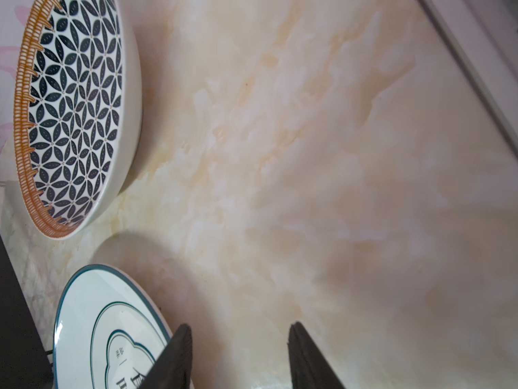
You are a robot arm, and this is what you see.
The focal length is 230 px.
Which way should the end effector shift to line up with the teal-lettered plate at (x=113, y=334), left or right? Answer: left
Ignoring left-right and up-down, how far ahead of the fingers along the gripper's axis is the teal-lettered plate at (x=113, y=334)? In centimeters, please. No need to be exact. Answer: 8
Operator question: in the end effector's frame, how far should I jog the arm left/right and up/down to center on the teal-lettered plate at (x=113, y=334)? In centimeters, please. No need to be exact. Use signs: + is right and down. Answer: [-12, 10]
